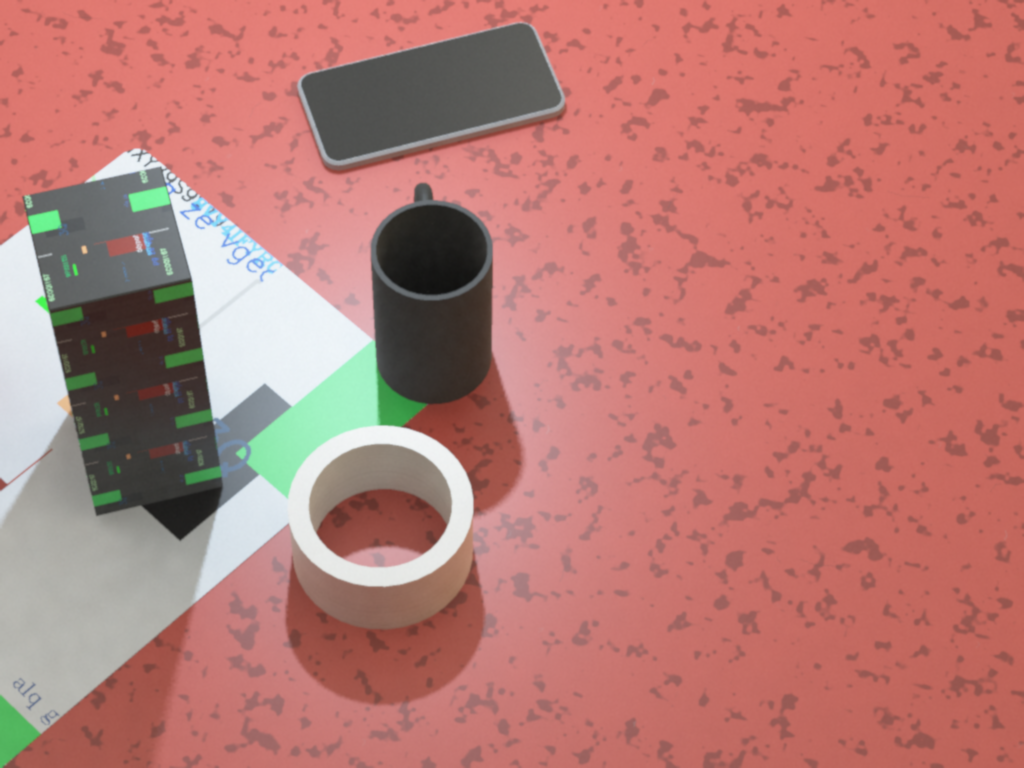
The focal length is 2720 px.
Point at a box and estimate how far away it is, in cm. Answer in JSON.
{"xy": [127, 337], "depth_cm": 135.5}
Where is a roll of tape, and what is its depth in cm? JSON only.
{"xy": [374, 470], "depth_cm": 148.1}
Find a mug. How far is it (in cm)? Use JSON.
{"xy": [432, 328], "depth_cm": 146.4}
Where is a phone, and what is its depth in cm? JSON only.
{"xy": [430, 95], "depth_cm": 163.8}
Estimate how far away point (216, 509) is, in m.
1.49
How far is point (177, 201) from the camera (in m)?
1.60
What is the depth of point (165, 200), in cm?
135.4
